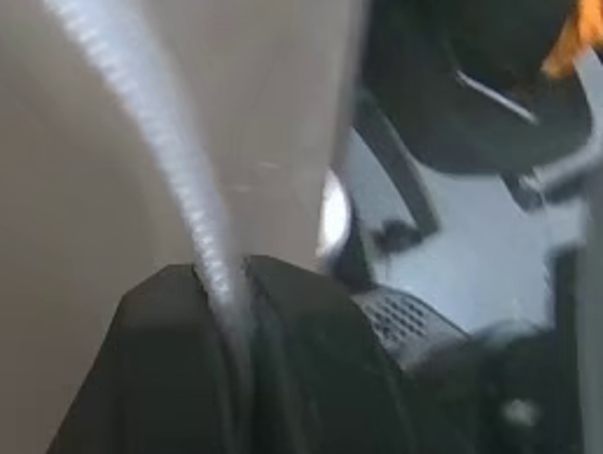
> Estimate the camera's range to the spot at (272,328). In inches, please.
3.0
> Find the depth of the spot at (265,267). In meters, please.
0.087
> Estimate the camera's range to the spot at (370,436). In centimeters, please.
6.7
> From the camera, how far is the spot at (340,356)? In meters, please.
0.074
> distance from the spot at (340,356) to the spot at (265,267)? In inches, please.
0.6
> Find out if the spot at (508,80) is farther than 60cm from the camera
yes
